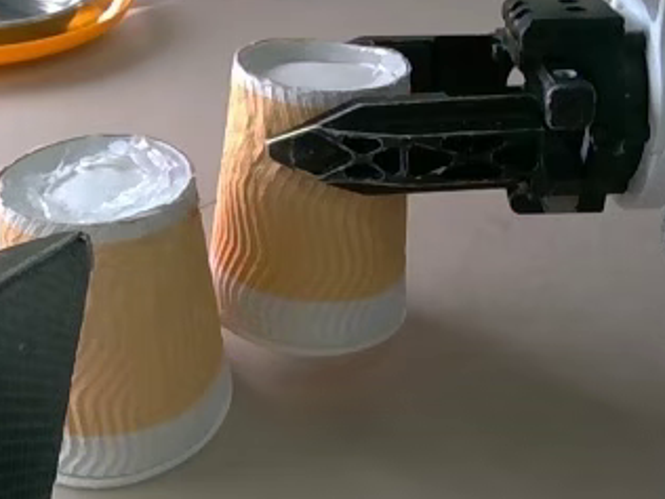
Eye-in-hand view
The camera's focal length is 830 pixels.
> At what distance from the camera does pixel (630, 118) appear?
0.227 metres or so.
> am i right that pixel (217, 304) is further from camera than pixel (173, 342)
Yes or no?
Yes.
> Distance between pixel (217, 304) and pixel (588, 323) please
Roughly 0.144 metres in a straight line.
> the depth at pixel (588, 323)?
Roughly 0.325 metres from the viewpoint.
> Give the depth of pixel (581, 413) relative to the camera.
It's 0.285 metres away.
> quick check: pixel (222, 262) or pixel (188, 7) closer to cam?
Pixel (222, 262) is closest.
